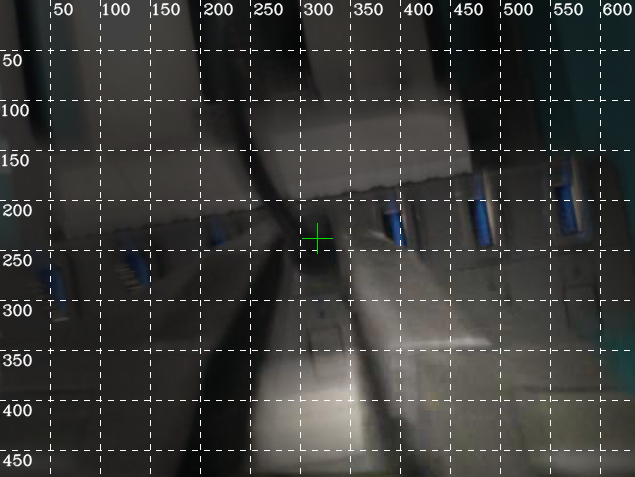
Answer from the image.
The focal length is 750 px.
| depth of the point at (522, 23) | 9.0 inches. |
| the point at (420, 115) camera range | 7.1 inches. |
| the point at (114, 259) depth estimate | 7.1 inches. |
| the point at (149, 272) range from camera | 7.0 inches. |
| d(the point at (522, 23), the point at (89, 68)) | 5.1 inches. |
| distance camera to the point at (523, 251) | 7.1 inches. |
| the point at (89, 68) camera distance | 8.1 inches. |
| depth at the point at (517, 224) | 7.1 inches. |
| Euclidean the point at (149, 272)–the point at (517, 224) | 3.5 inches. |
